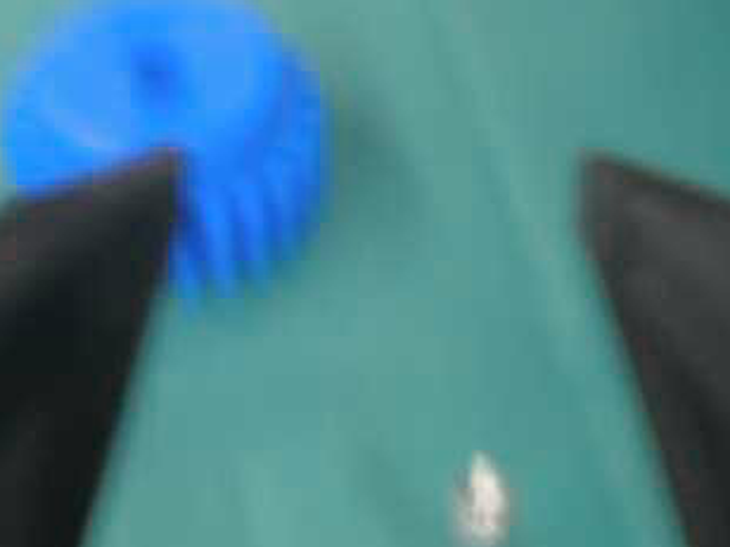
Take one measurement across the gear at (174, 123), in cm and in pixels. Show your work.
Physical size ≈ 8.1 cm
Endpoints: (41, 38), (319, 216)
Apparent size = sqrt((319 - 41)^2 + (216 - 38)^2) = 330 px
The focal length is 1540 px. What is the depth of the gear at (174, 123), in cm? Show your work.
Depth = focal length * physical size / apparent size = 1540 * 8.1 / 330 = 37.8 cm
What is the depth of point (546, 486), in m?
0.34
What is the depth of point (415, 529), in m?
0.33
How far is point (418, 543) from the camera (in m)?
0.33
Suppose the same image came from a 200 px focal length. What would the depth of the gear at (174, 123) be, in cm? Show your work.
Depth = focal length * physical size / apparent size = 200 * 8.1 / 330 = 4.9 cm
